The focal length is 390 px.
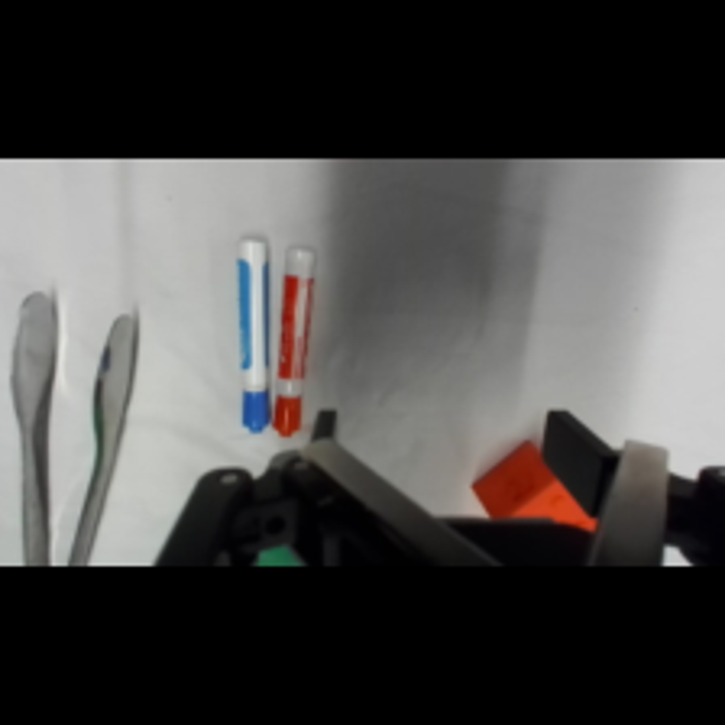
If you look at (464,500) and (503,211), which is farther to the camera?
(464,500)

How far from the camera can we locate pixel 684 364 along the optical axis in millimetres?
278

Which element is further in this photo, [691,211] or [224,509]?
[691,211]

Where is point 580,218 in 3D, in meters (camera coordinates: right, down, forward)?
(0.142, -0.098, 0.256)

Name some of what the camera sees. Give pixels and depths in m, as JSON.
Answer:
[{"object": "orange cube", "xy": [522, 483], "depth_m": 0.259}, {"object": "blue pen", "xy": [254, 331], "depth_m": 0.251}, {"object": "red pen", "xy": [292, 344], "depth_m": 0.261}]

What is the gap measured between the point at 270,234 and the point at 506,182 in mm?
154

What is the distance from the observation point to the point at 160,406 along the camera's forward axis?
26.8 centimetres

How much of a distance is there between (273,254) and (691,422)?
320mm

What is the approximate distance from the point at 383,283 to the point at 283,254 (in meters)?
0.067

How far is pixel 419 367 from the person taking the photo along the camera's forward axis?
0.886 feet

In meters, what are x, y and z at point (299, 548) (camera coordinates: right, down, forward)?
(-0.018, 0.049, 0.106)

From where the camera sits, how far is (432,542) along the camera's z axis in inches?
2.95

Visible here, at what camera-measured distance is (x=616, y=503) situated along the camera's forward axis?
86mm

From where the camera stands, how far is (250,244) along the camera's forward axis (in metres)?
0.241

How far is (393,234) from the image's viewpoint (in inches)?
9.94

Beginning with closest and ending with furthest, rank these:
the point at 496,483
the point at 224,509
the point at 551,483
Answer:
the point at 224,509 → the point at 551,483 → the point at 496,483

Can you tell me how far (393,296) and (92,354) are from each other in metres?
0.203

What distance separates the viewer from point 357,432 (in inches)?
10.92
